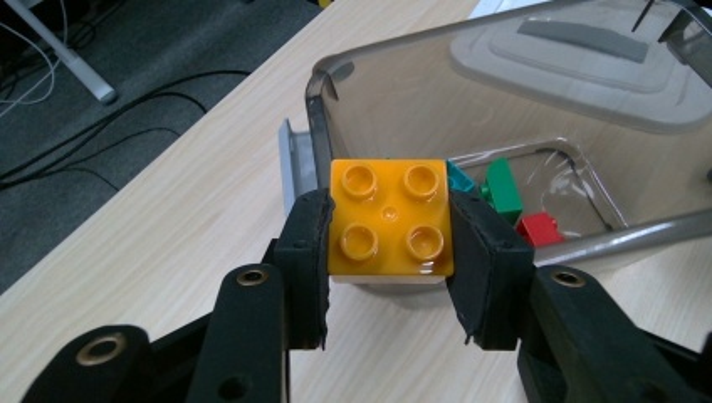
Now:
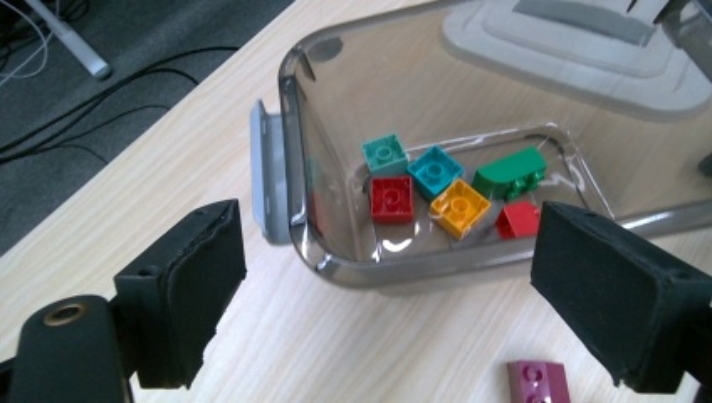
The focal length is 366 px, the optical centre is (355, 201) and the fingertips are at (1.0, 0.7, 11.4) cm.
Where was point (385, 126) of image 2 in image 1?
[399, 143]
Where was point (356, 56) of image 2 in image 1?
[370, 78]
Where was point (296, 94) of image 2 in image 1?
[323, 113]
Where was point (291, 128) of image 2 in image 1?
[320, 145]
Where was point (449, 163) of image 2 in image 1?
[461, 177]
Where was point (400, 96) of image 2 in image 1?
[414, 114]
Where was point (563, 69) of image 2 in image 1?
[570, 87]
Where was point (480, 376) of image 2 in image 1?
[506, 385]
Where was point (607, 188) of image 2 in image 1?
[619, 199]
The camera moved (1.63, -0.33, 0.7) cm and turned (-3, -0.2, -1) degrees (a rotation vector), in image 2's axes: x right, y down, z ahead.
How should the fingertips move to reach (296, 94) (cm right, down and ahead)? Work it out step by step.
In image 1: (323, 113)
Lens distortion: small
Without the rotation = (323, 113) rotated by (3, 0.2, 1) degrees = (326, 92)
Shift in x = 326 - 296 = 30 px
Pixels from centre = 326 - 355 = -29 px
Depth = (focal length * move right - pixels from centre * move ahead) / shift = (366 * 1.63 - (-29) * 0.7) / 30 = (596.58 - (-20.3)) / 30 = 616.88 / 30 = 20.6 cm
Right of the camera = (x - centre x) * depth / focal length = (296 - 355) * 20.6 / 366 = -3.3 cm
Down from the camera = (y - centre y) * depth / focal length = (94 - 201) * 20.6 / 366 = -6.0 cm
Offset = (right, down, depth) - fingertips = (-3.3, -6.0, 20.6) - (1.0, 0.7, 11.4) = (-4.3, -6.7, 9.2) cm
Between the fingers? no
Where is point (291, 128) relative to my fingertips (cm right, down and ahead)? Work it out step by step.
In image 1: (320, 145)
Lens distortion: small
Without the rotation = (320, 145) rotated by (3, 0.2, 1) degrees = (322, 125)
Shift in x = 322 - 291 = 31 px
Pixels from centre = 322 - 355 = -33 px
Depth = (focal length * move right - pixels from centre * move ahead) / shift = (366 * 1.63 - (-33) * 0.7) / 31 = (596.58 - (-23.1)) / 31 = 619.68 / 31 = 20.0 cm
Right of the camera = (x - centre x) * depth / focal length = (291 - 355) * 20.0 / 366 = -3.5 cm
Down from the camera = (y - centre y) * depth / focal length = (128 - 201) * 20.0 / 366 = -4.0 cm
Offset = (right, down, depth) - fingertips = (-3.5, -4.0, 20.0) - (1.0, 0.7, 11.4) = (-4.5, -4.7, 8.6) cm
Between the fingers? no
